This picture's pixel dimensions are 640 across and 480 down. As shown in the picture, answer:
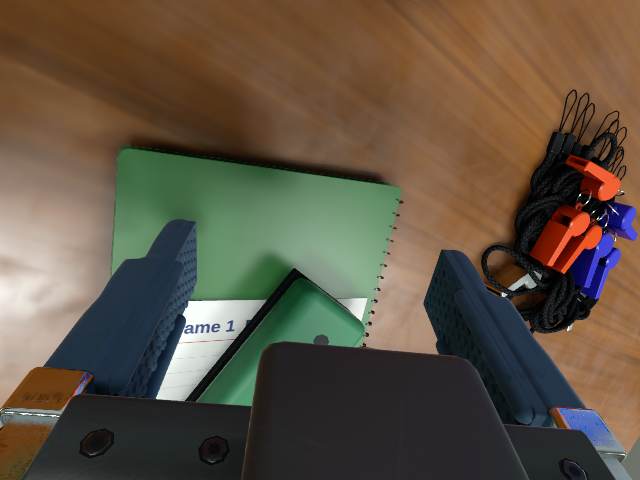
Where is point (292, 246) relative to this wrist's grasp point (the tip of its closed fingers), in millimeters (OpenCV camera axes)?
(-14, -7, 51)

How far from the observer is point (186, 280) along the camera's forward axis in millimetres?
141

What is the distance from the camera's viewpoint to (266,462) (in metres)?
0.040

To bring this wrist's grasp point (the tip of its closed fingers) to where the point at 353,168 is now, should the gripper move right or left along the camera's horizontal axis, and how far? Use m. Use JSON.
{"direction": "right", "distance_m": 0.020}

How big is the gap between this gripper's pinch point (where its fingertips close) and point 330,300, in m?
0.047

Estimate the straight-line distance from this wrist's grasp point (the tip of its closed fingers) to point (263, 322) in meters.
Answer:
0.060

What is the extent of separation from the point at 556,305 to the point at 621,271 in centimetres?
17.0

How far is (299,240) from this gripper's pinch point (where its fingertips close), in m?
0.053

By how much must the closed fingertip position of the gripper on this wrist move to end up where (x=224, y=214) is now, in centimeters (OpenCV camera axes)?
(-4.4, -2.2, 2.8)

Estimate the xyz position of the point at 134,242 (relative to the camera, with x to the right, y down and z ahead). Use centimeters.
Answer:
(-8.1, 0.1, 17.1)

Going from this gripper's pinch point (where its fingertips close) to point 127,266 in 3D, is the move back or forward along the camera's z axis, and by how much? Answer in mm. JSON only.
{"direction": "back", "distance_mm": 42}

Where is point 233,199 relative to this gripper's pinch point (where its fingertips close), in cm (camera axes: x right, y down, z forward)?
(-4.0, -2.9, 2.7)

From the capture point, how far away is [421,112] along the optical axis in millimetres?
234

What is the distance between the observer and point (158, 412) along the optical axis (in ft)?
0.218

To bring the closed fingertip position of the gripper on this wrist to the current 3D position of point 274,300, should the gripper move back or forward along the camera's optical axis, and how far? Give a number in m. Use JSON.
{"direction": "forward", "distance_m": 0.049}

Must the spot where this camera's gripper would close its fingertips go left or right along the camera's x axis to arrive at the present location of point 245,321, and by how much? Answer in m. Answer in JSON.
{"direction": "left", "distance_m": 0.039}

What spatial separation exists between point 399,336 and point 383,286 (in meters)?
0.050

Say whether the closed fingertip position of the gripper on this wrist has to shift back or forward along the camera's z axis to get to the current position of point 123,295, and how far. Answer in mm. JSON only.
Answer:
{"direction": "back", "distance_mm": 53}

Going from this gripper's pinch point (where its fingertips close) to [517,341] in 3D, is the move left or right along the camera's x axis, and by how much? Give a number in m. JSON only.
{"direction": "right", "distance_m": 0.057}

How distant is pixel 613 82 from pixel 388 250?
0.235 metres
